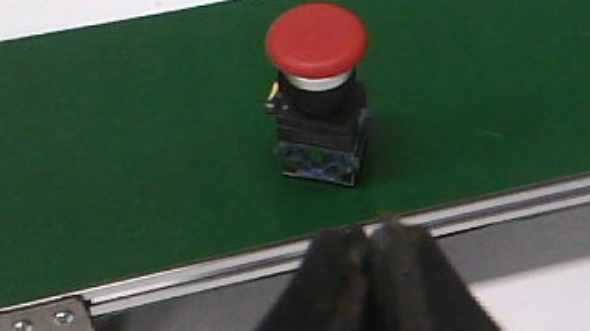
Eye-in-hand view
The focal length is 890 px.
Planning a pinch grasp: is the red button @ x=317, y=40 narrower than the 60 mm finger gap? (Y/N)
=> Y
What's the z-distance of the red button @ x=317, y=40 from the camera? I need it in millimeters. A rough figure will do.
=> 332 mm
